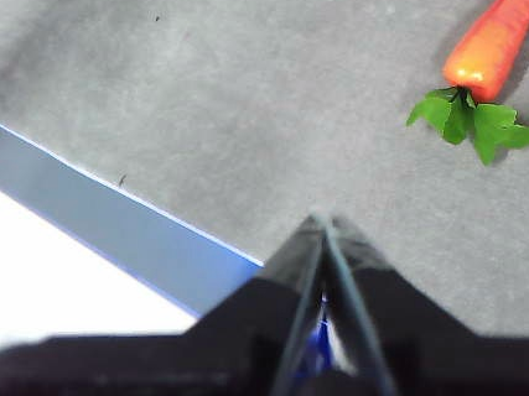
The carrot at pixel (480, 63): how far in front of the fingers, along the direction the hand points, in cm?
24 centimeters

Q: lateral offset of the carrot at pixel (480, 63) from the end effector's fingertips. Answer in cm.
right by 10 centimeters

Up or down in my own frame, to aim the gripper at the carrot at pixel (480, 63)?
down

